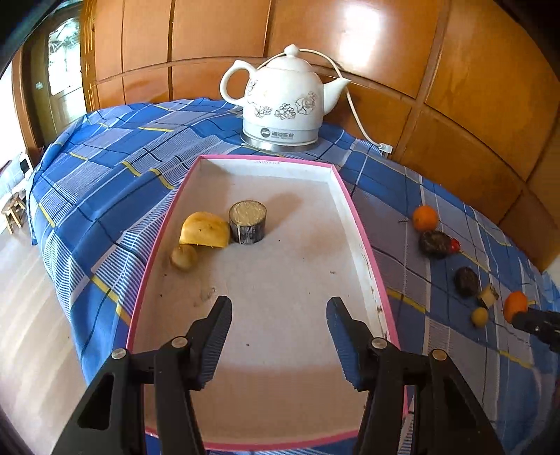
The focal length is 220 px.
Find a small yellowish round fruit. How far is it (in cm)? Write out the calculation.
Position in the image: (183, 258)
Edges: (176, 267), (192, 245)
Apparent size = √((192 − 176)² + (267 − 245)²) = 27 px
Physical size ≈ 2.2 cm
Distance from the camera = focal length × physical size ÷ apparent size = 220 × 2.2 ÷ 27 = 17.9 cm
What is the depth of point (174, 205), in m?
0.194
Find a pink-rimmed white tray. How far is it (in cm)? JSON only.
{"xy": [279, 389], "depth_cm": 12.5}
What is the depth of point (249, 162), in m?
0.269
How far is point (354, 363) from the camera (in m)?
0.068
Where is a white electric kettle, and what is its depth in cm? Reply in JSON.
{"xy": [284, 103], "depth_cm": 28.4}
